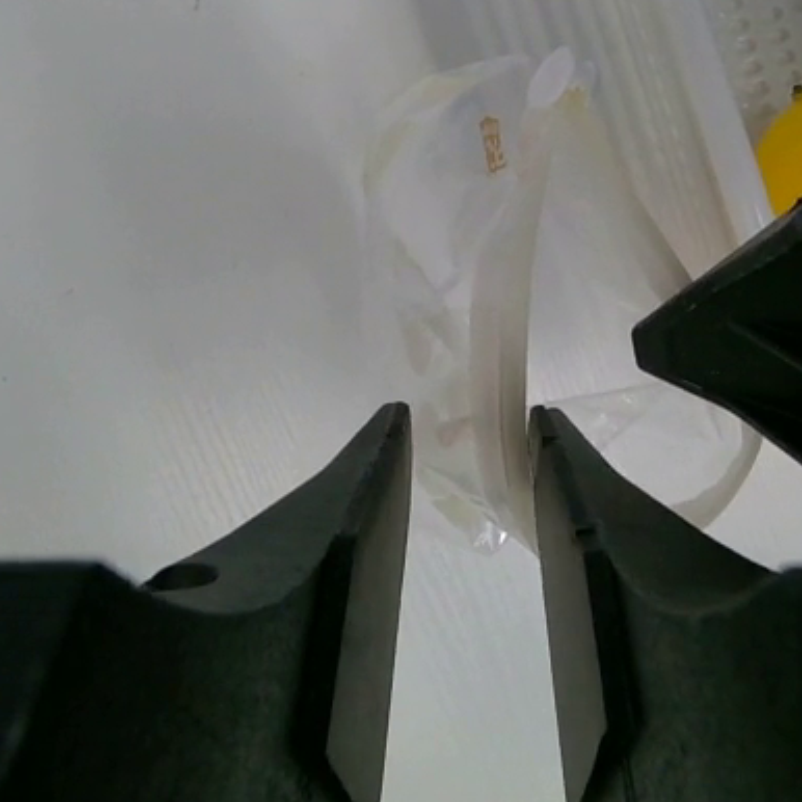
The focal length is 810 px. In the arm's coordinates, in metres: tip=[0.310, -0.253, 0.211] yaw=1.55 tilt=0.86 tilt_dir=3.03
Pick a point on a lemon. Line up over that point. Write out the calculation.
Lemon: at (800, 146)
Spot straight below the gripper: (428, 366)
Error right in the picture: about 0.138 m
Error up in the picture: about 0.087 m
Picture right, in the arm's axes = (cos(yaw), sin(yaw)) = (cos(1.55), sin(1.55)) = (0.021, 1.000)
Picture up, in the arm's axes = (-sin(yaw), cos(yaw)) = (-1.000, 0.021)
Move = error right * picture right + error up * picture up = 0.138 * (0.021, 1.000) + 0.087 * (-1.000, 0.021) = (-0.084, 0.140) m
New position = tip + move = (0.310, -0.253) + (-0.084, 0.140) = (0.226, -0.113) m
Length of the move = sqrt((-0.084)^2 + 0.140^2) = 0.163 m
Lined up already (within 0.02 m)? 0.163 >= 0.02, so no
